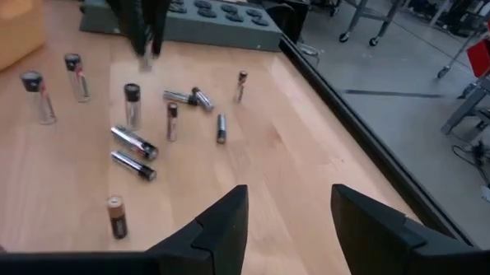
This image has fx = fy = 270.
range to the brown battery at pixel (x=115, y=204) from gripper tips (cm):
12.3
